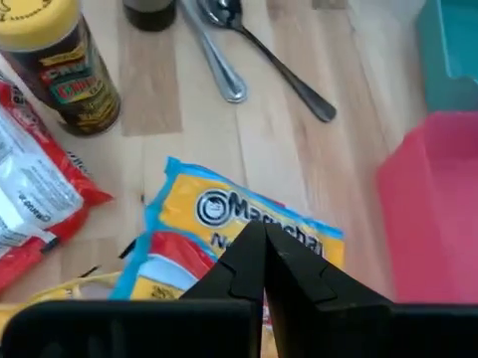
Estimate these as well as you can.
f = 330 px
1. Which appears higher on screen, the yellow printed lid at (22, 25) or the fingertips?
the yellow printed lid at (22, 25)
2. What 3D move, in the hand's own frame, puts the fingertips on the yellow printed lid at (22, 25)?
left: 105 mm, then up: 71 mm, then forward: 63 mm
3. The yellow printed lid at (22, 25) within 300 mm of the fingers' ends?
yes
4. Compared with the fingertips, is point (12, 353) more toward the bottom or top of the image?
bottom
